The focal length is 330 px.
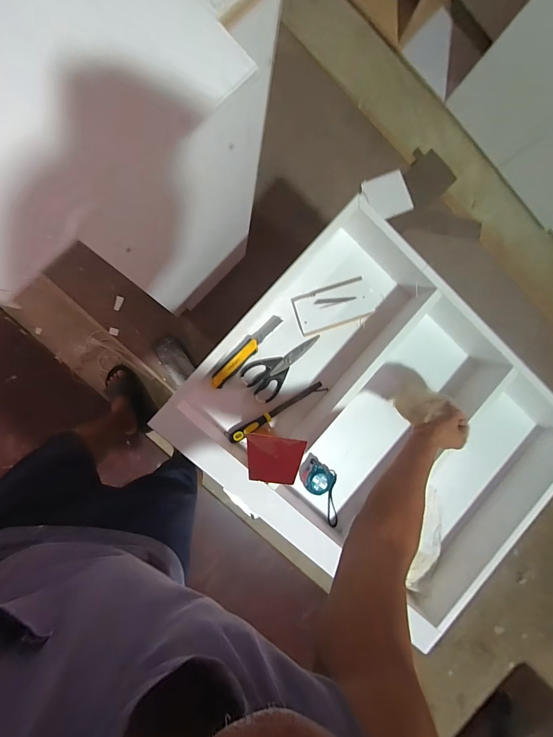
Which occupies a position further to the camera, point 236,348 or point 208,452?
point 236,348

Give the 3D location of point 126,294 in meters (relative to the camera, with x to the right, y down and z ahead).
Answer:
(-0.515, -0.252, 1.138)

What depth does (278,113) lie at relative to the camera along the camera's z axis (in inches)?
49.85

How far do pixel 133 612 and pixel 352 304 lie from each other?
2.345 feet

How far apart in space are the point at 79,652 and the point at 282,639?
55.12 inches

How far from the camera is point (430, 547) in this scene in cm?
83.1

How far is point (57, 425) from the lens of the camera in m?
1.112

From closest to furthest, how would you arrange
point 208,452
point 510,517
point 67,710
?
1. point 67,710
2. point 208,452
3. point 510,517

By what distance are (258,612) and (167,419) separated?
44.04 inches

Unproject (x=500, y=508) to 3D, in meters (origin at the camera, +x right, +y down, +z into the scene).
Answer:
(0.697, 0.436, 1.034)

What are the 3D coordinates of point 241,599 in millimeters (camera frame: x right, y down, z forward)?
(-141, 931, 1340)

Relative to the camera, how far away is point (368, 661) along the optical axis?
29.7 cm

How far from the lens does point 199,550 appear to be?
1.352 meters

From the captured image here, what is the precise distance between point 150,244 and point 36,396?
845 mm

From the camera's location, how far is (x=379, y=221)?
747mm

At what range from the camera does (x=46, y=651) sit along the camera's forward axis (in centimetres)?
20.6

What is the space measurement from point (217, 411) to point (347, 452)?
33.8cm

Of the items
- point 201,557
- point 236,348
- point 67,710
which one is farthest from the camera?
point 201,557

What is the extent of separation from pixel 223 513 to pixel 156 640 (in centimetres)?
122.9

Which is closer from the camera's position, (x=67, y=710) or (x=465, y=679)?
(x=67, y=710)

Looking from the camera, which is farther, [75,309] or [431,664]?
[431,664]

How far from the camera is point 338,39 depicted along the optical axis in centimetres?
143.1

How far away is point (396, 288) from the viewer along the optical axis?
0.825 m
